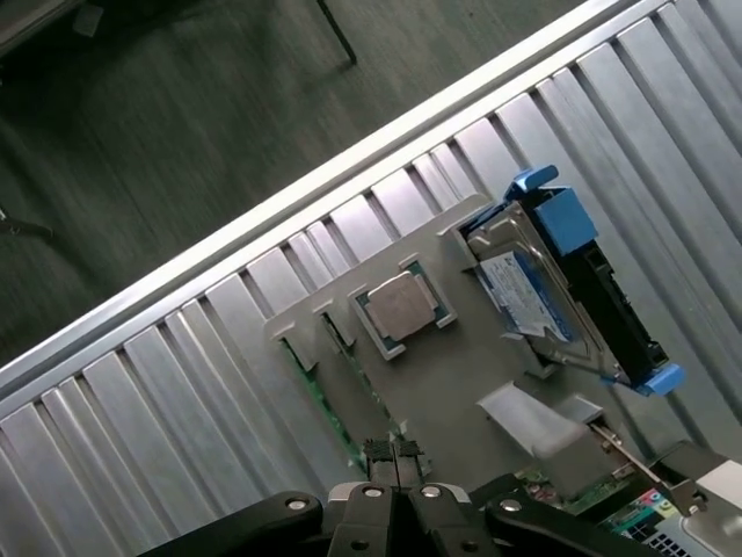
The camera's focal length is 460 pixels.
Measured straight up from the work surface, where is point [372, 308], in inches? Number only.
0.8

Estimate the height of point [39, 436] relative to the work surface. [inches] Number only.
0.0

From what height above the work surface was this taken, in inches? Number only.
14.6

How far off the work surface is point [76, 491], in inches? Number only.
0.0

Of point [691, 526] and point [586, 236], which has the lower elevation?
point [691, 526]

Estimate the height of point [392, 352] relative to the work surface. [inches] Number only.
0.8

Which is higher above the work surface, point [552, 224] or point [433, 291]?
point [552, 224]

